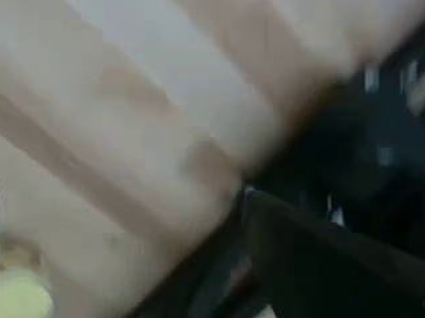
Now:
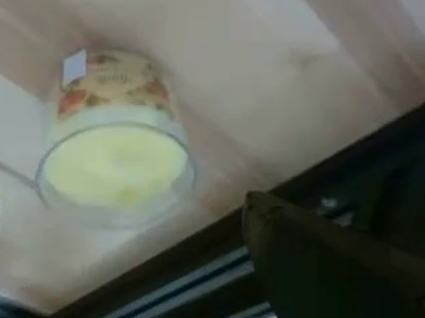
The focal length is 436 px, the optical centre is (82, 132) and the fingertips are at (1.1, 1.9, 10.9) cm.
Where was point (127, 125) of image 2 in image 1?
[17, 281]
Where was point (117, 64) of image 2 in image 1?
[15, 251]
